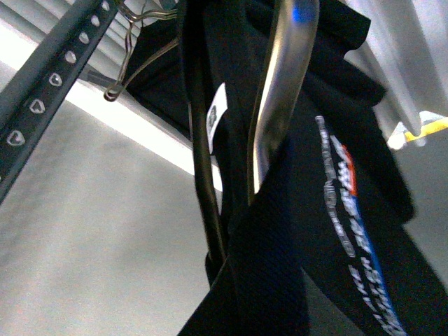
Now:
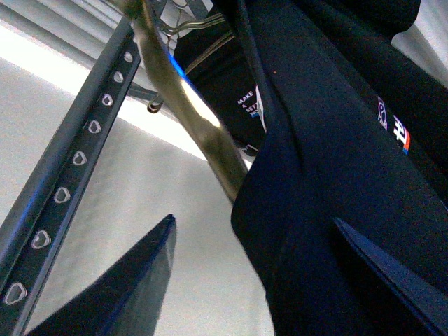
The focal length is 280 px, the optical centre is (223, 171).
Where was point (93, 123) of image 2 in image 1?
[35, 102]
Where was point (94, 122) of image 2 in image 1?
[36, 101]
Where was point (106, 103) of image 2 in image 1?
[53, 83]
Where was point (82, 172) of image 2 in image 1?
[17, 154]
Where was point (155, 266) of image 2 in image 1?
on the gripper
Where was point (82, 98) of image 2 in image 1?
[24, 73]
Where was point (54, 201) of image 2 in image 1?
out of view
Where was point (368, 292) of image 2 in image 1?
on the gripper
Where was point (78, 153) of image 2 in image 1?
[14, 133]
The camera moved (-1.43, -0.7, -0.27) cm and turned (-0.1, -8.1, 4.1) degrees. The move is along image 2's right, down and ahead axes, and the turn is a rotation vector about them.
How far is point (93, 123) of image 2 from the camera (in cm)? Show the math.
Same point in image 1: (35, 102)
Lens distortion: small
Corrected for the turn = (35, 102) rotated by (0.1, 8.1, -4.1) degrees = (84, 118)
Shift in x = 84 - 93 = -9 px, too small to triangulate
Depth by eye: about 41.6 cm
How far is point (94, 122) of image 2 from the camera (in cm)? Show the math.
Same point in image 1: (36, 101)
Lens distortion: small
Corrected for the turn = (36, 101) rotated by (0.1, 8.1, -4.1) degrees = (85, 117)
Shift in x = 85 - 94 = -9 px, too small to triangulate
Depth by eye: about 41.7 cm
